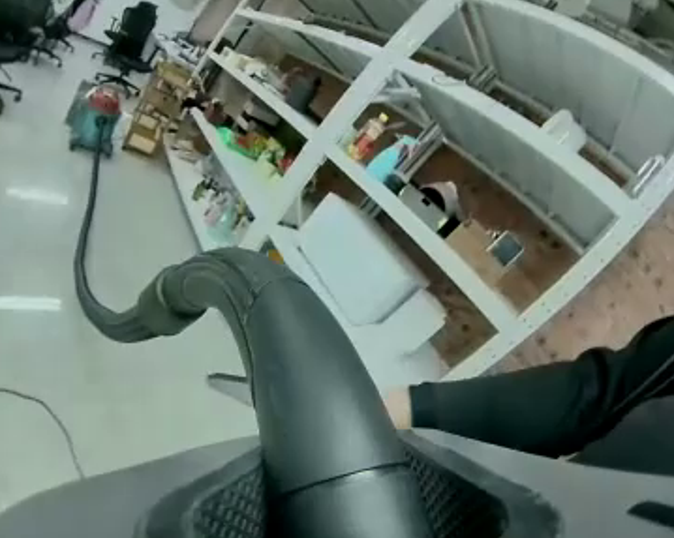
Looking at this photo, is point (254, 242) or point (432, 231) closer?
point (432, 231)

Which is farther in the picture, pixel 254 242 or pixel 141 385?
pixel 254 242

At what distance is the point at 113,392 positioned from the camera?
820mm

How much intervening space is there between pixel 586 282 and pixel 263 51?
358.8 centimetres

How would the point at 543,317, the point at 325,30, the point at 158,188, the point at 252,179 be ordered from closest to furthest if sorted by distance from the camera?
1. the point at 543,317
2. the point at 325,30
3. the point at 252,179
4. the point at 158,188

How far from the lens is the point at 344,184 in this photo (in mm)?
1844

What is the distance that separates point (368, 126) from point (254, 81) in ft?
3.105

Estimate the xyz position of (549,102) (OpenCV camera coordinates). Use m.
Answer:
(0.987, -0.813, 1.061)

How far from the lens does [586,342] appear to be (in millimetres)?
1010

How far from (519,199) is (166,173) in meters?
2.577

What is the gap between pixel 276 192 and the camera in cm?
124.7

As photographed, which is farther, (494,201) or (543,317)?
(494,201)

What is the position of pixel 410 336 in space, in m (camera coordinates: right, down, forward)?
(0.271, 0.249, 1.008)

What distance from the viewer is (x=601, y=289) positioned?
3.279 feet

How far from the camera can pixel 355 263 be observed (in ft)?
3.358

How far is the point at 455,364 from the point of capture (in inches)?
52.22

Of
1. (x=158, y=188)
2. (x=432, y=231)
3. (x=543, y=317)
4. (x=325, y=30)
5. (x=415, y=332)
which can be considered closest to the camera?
(x=543, y=317)

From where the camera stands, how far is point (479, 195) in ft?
4.432

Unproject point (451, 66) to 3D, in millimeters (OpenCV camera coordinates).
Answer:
(663, -1218, 1443)

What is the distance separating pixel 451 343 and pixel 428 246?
77.8 centimetres

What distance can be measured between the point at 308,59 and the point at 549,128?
83.74 inches

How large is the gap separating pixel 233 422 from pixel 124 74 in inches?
171.49

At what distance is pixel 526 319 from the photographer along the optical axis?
628 mm
